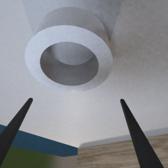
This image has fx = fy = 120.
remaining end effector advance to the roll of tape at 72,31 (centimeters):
3.2
